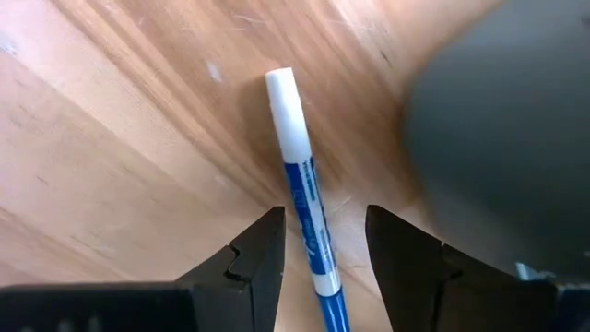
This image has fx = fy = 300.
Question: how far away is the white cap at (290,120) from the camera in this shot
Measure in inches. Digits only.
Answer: 4.1

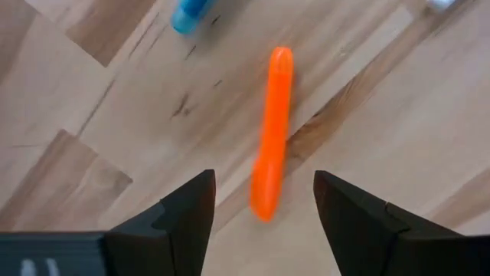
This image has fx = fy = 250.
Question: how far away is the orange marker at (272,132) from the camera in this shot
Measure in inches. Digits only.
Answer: 4.7

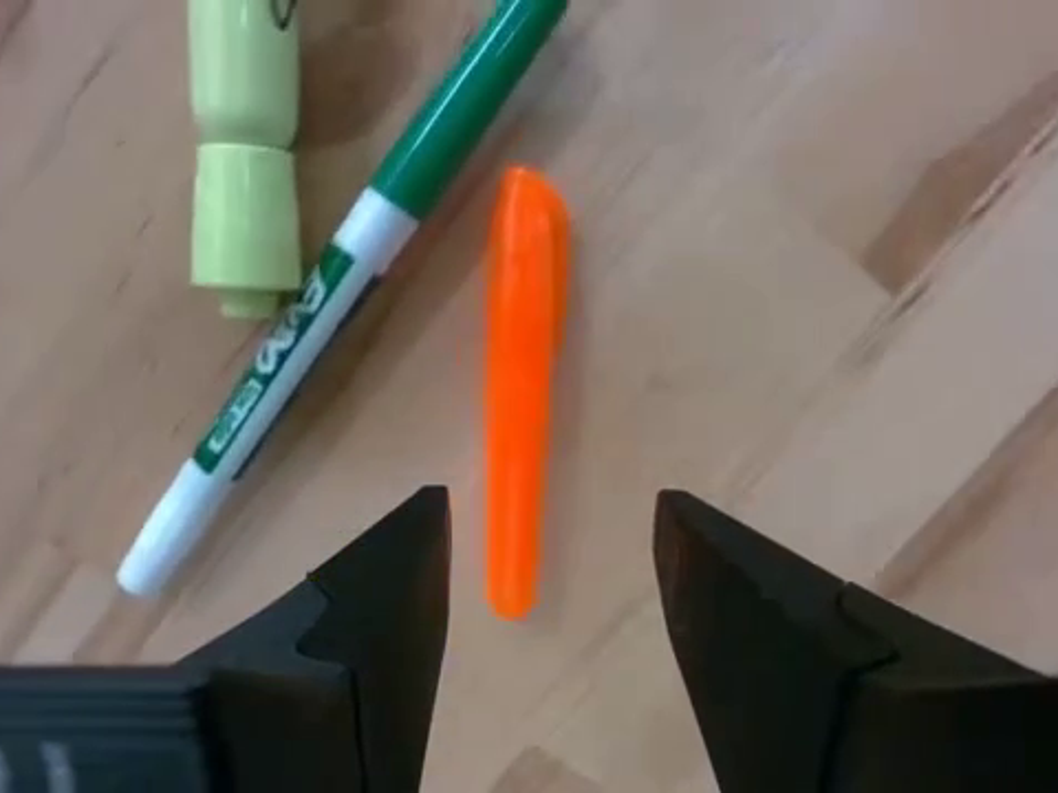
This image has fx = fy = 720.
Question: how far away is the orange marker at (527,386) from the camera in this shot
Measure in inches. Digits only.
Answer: 5.4

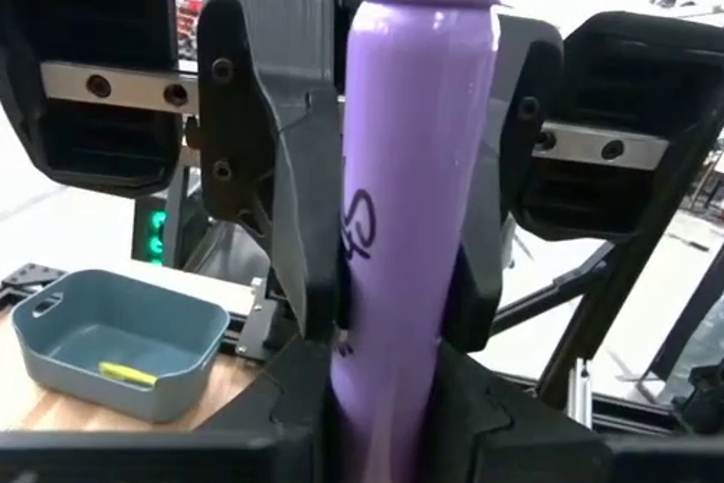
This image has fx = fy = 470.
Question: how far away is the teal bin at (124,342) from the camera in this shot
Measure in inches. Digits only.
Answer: 24.2

